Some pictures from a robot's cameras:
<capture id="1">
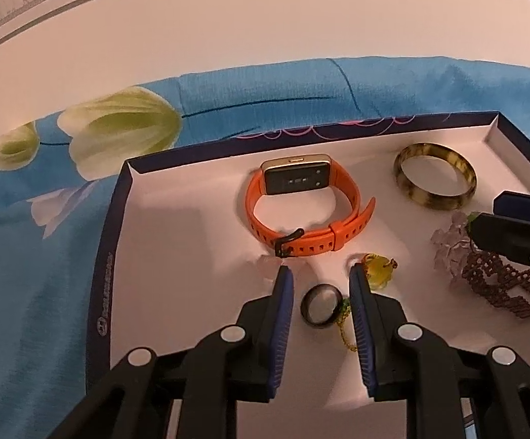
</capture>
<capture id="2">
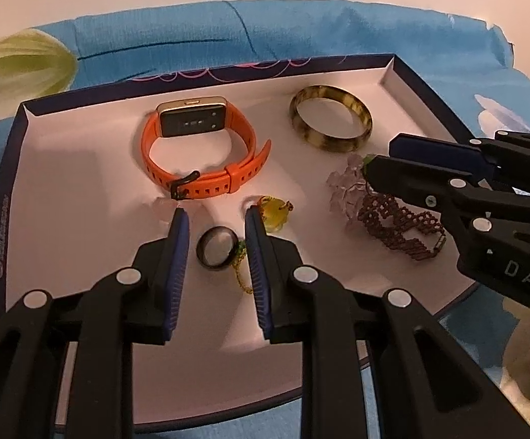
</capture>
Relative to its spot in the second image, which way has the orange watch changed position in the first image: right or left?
Right
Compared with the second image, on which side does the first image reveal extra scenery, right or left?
Left
